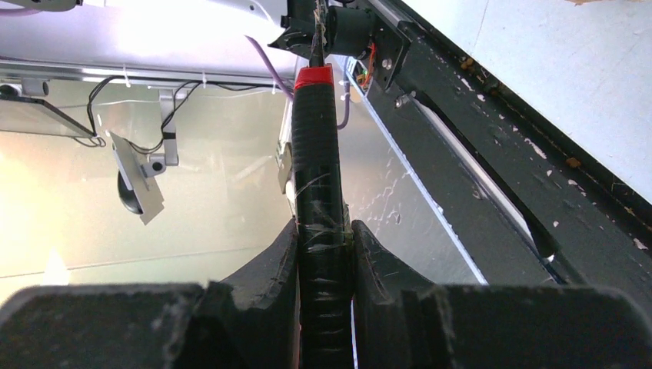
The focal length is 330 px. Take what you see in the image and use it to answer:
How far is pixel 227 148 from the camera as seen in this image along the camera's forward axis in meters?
1.34

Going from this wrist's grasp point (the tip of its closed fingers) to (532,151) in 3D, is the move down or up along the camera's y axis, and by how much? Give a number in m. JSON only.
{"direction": "up", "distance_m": 0.044}

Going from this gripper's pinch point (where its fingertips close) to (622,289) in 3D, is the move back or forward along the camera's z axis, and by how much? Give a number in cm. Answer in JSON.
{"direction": "forward", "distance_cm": 6.0}

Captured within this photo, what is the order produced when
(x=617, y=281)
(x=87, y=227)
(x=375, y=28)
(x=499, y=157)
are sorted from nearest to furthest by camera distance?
(x=617, y=281) < (x=499, y=157) < (x=375, y=28) < (x=87, y=227)

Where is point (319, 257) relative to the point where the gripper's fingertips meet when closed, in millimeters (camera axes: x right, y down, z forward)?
(-2, 6, -40)

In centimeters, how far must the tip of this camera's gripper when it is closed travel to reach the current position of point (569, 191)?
19.6

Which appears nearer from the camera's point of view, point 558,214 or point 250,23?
point 558,214

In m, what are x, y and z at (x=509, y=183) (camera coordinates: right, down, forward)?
(0.155, -0.001, 0.282)

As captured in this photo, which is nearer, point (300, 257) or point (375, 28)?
point (300, 257)

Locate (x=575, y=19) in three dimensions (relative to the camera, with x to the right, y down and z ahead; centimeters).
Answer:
(17.4, -11.7, 23.1)

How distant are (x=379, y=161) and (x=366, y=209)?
84 millimetres

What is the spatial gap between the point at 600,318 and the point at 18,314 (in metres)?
0.06

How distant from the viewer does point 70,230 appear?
1.29 m

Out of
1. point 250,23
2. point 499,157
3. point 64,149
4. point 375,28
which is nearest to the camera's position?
point 499,157

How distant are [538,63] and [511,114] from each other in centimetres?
4.4

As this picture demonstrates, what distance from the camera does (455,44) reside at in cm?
34.5

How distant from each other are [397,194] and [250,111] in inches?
38.29

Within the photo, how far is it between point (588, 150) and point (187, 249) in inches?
62.08

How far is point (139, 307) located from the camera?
33 mm

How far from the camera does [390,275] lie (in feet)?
0.27

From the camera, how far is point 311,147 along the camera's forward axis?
11.7 cm

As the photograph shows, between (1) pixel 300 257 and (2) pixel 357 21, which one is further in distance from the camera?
(2) pixel 357 21

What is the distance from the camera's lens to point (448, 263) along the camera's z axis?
0.35 meters

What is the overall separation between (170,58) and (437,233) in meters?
0.66

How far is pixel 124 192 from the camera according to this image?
0.64 meters

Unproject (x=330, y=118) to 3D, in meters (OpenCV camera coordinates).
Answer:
(0.001, -0.024, 0.120)

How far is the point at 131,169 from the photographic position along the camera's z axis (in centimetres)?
69.2
